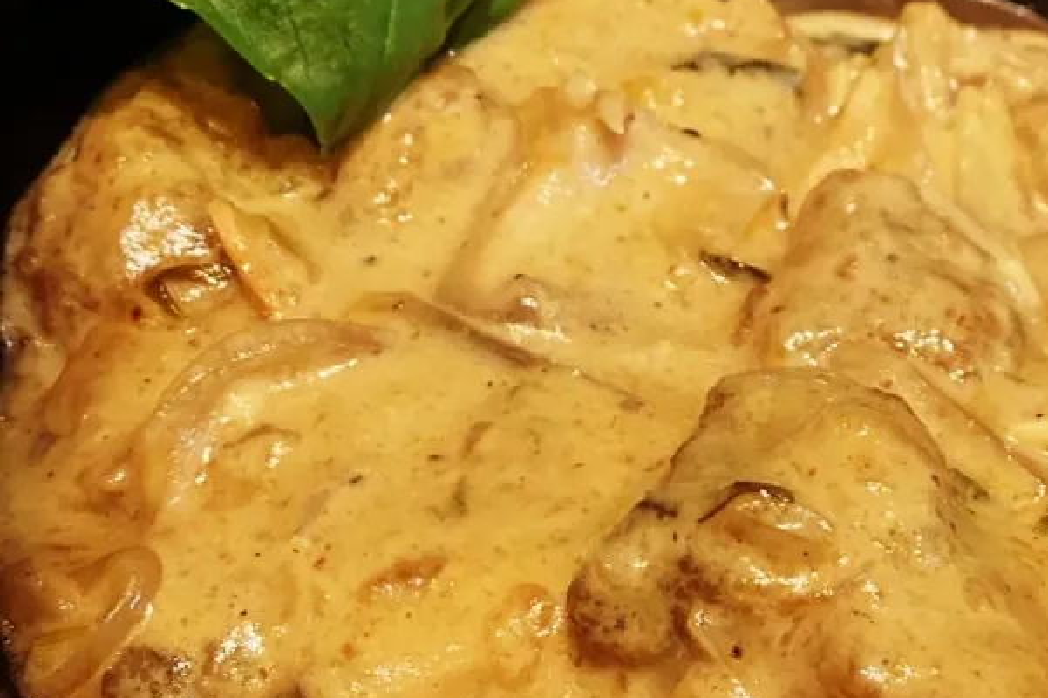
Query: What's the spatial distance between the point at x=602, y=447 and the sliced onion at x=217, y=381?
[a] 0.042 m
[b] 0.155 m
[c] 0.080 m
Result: [a] 0.042 m
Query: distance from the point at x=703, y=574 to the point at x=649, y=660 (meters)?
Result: 0.011 m
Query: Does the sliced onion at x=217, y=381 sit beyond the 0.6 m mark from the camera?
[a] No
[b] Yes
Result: [a] No
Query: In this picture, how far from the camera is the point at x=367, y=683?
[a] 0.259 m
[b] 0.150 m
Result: [a] 0.259 m
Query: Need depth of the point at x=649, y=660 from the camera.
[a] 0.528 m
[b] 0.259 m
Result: [b] 0.259 m
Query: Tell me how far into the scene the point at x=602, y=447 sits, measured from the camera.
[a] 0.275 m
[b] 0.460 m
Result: [a] 0.275 m
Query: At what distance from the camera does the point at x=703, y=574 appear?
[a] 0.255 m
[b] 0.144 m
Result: [a] 0.255 m
